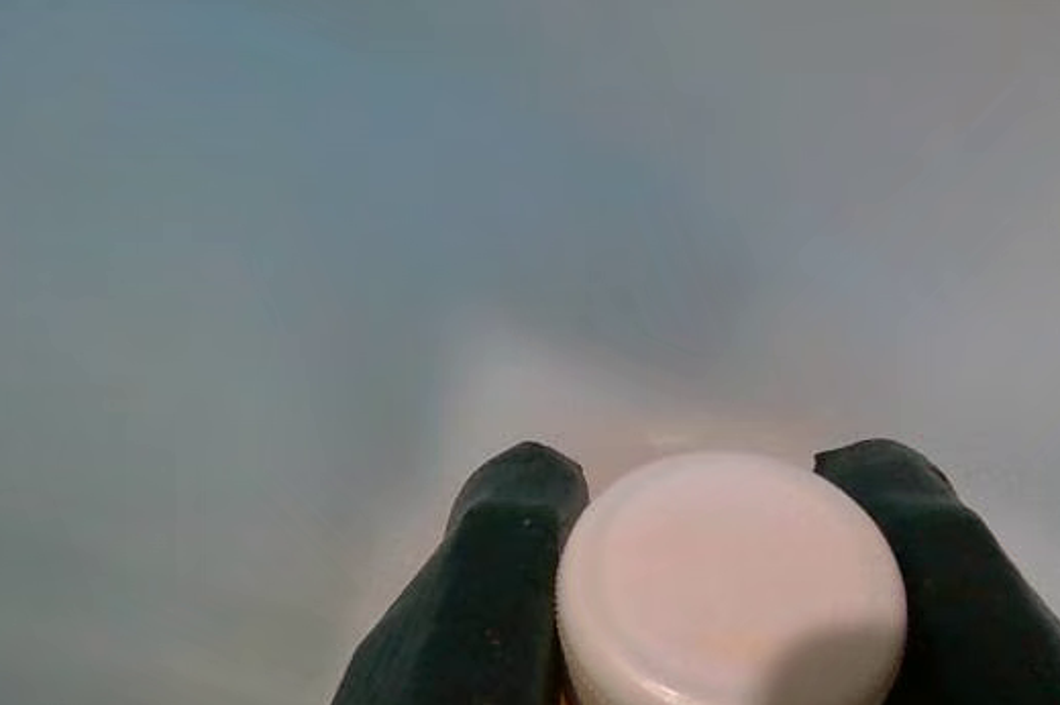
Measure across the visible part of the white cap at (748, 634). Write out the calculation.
Actual size: about 2.6 cm
Edge pixels: (561, 634), (904, 634)
Size in pixels = 904 - 561 = 343 px
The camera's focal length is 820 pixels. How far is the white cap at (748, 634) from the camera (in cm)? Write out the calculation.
Distance = focal length * actual size / size in pixels = 820 * 2.6 / 343 = 6.2 cm
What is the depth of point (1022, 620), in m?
0.062
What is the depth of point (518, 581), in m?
0.066
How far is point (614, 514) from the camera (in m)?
0.069
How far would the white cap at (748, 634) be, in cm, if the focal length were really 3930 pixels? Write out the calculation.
Distance = focal length * actual size / size in pixels = 3930 * 2.6 / 343 = 29.8 cm
